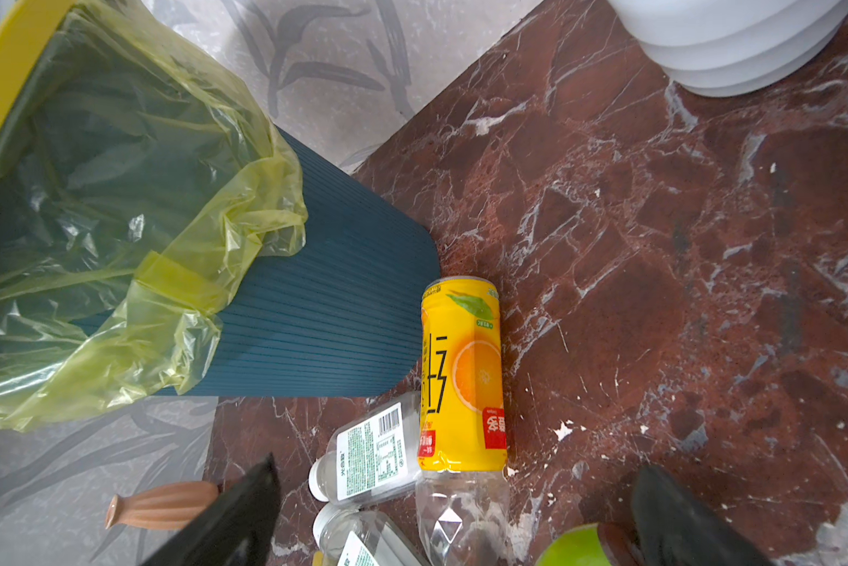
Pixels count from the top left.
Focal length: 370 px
Operator: Suppose the image is mirrored across its vertical midline. Is the white flower pot @ 732,16 then right or left of centre?
Robot: Left.
Operator: From the middle of the image, which direction, left or right, should a sideways sweep go so that it reaches the border having never met the white flower pot @ 732,16?
Robot: Left.
